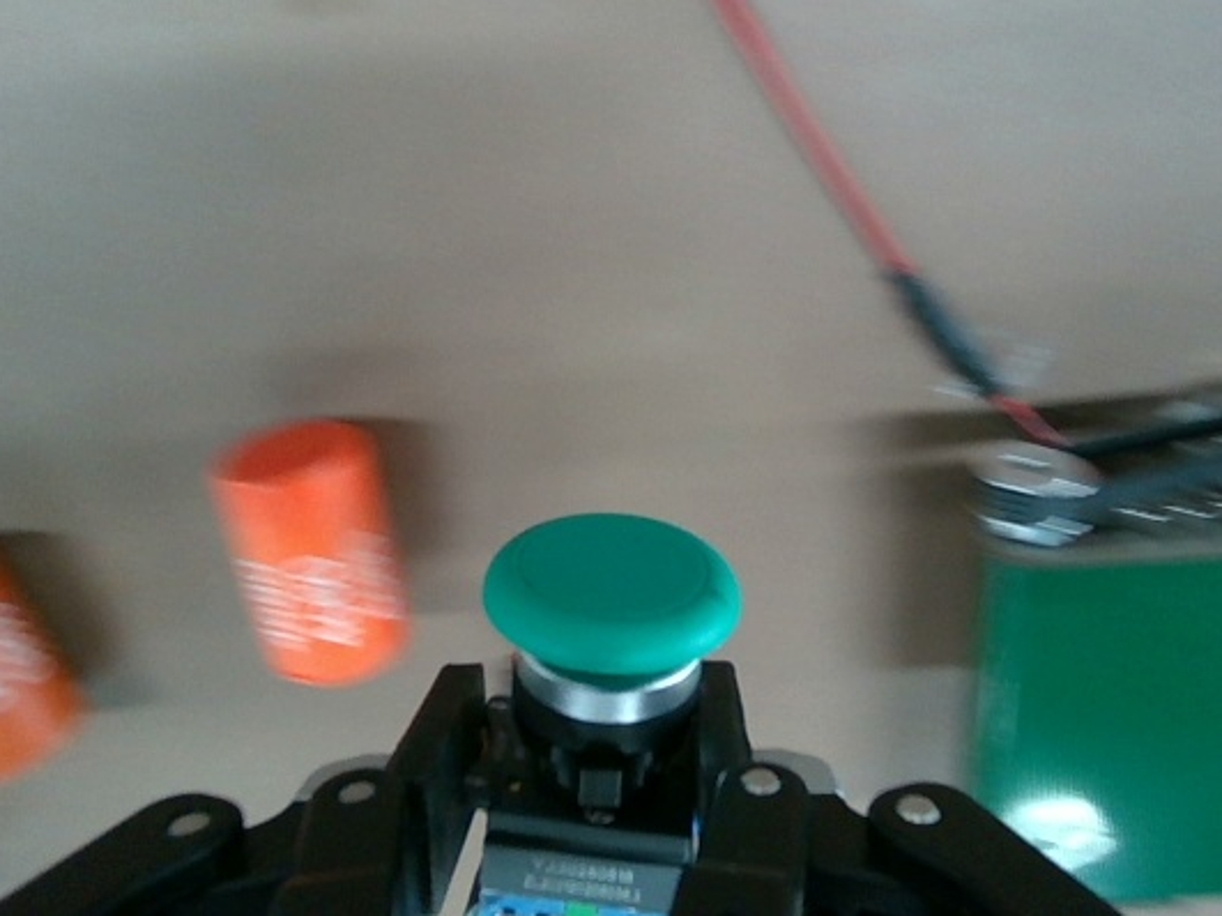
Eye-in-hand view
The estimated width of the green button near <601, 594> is 3.8 cm.
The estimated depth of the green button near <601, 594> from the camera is 12.9 cm.
